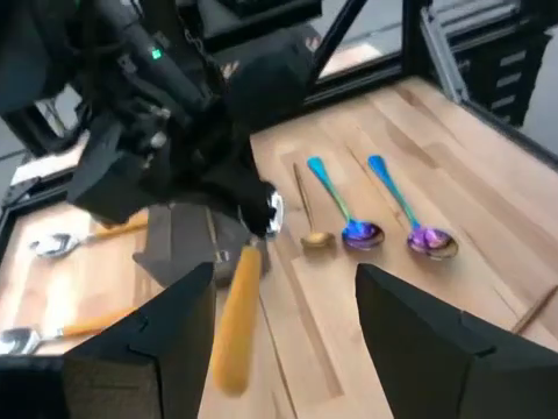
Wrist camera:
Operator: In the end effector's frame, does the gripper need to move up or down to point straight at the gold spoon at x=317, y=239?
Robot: For pointing at the gold spoon at x=317, y=239, the required vertical shift in the end effector's frame is down.
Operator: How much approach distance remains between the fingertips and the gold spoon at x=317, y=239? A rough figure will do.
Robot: Counting only the direction the gripper points, the gold spoon at x=317, y=239 is ahead of the jaw tips by 30 centimeters.
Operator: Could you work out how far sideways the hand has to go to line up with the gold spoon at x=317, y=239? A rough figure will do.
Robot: The side offset from the fingertips to the gold spoon at x=317, y=239 works out to 6 centimeters right.
